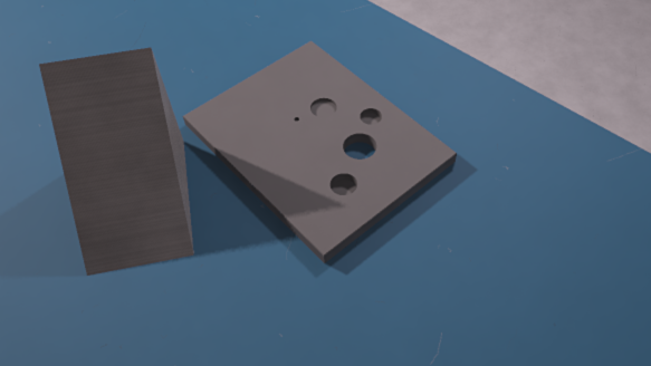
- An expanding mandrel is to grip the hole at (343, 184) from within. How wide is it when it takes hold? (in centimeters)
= 1.9
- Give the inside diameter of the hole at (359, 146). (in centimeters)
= 2.4
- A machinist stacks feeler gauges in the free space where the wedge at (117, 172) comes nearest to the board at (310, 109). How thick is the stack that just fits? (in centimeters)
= 1.0
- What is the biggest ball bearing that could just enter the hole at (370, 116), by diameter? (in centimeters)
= 1.6
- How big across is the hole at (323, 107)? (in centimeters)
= 2.0
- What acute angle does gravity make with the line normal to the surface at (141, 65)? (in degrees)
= 42
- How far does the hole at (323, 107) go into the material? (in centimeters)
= 0.3
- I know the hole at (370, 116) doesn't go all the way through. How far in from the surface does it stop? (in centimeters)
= 0.5
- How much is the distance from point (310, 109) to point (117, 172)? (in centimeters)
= 14.8
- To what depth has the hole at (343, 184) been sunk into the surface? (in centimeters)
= 0.7
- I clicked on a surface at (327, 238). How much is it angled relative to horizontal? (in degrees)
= 0
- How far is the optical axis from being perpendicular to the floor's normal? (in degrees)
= 53
